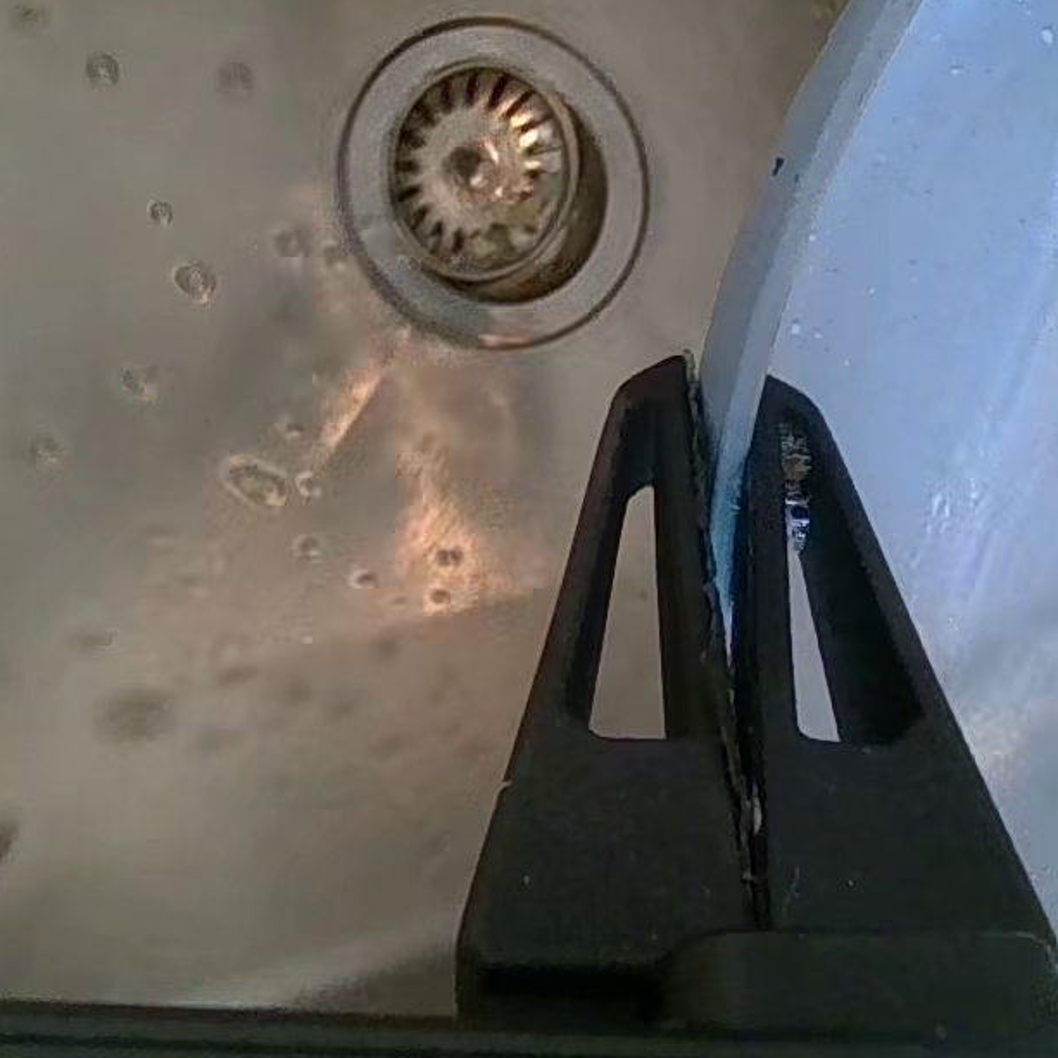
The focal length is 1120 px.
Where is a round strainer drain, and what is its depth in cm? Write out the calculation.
Location: (492, 149)
Edges: (492, 21), (492, 346)
Apparent span = 346 - 21 = 325 px
Physical span ≈ 10.9 cm
Depth = focal length * physical span / apparent span = 1120 * 10.9 / 325 = 37.6 cm
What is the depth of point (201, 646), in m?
0.36
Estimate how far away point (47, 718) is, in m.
0.35
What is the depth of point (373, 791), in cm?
39.2
